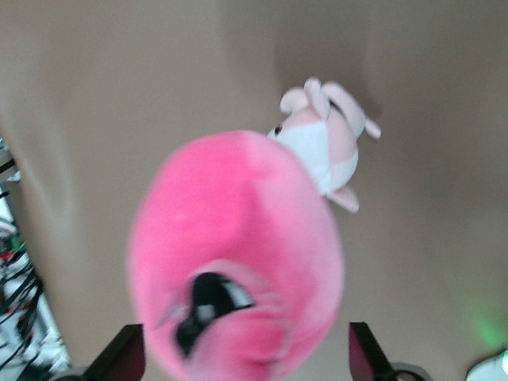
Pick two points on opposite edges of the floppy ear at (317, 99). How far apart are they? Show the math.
Real size ≈ 5.0 cm
Edge pixels: (307, 78), (327, 117)
Apparent size = √((327 − 307)² + (117 − 78)²) = 44 px
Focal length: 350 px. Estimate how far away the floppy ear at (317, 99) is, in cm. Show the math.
Distance from the camera = focal length × real size / apparent size = 350 × 5.0 / 44 = 39.8 cm
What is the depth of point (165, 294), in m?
0.18
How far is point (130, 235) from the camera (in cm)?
62.8
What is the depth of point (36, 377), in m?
0.81
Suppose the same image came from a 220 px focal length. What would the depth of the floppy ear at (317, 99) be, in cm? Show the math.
Distance from the camera = focal length × real size / apparent size = 220 × 5.0 / 44 = 25.0 cm
